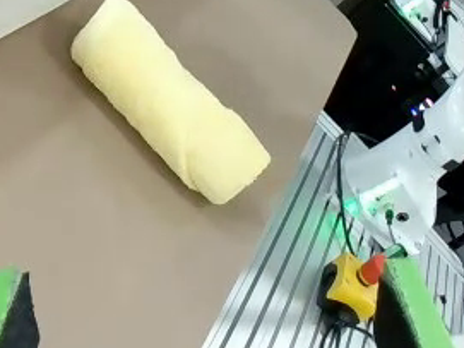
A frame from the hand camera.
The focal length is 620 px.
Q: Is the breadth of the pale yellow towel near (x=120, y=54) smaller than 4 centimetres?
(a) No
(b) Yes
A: (a)
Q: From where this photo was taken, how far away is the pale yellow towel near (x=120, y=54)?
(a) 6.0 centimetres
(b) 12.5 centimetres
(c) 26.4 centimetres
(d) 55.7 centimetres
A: (d)
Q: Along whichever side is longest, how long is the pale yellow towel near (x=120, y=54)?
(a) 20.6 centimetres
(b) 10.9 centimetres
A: (a)
